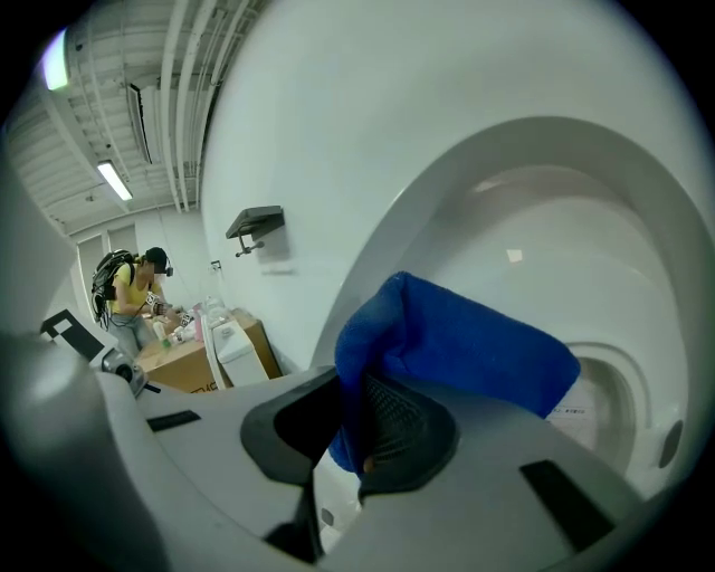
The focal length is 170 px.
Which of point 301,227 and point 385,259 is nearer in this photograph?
point 385,259

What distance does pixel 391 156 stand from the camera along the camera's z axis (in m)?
0.18

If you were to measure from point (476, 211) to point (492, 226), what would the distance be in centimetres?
1.5

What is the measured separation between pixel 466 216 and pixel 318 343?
143 mm

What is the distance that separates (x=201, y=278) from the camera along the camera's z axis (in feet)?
8.92

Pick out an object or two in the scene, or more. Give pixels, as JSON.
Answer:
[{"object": "cloth", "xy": [458, 348]}]

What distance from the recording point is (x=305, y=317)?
0.46 meters

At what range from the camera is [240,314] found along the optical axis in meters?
1.01

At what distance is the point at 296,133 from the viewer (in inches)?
11.05

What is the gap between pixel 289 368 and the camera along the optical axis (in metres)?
0.76

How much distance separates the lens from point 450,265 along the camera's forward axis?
116 millimetres

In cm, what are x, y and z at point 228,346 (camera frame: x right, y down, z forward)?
(-42.9, 21.0, 46.6)

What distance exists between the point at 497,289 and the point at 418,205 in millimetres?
80

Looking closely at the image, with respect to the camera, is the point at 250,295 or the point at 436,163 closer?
the point at 436,163

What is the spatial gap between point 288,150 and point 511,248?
443 mm

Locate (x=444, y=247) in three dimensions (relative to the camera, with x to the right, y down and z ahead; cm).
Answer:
(6.4, -2.7, 11.5)

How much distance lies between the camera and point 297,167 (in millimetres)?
307

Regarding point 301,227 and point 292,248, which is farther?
point 292,248
